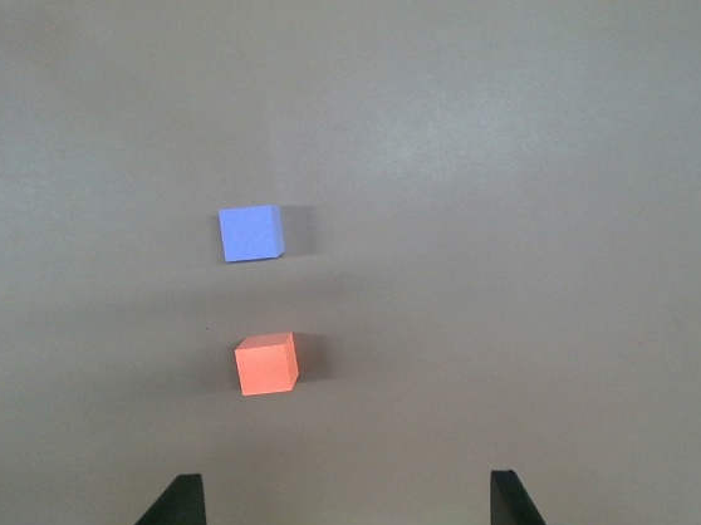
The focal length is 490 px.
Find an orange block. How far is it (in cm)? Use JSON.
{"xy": [266, 357], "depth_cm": 58.9}
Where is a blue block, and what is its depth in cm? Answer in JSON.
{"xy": [249, 229], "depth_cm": 55.5}
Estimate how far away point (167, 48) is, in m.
0.57
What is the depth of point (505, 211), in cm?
61.4
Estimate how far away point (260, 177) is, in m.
0.60
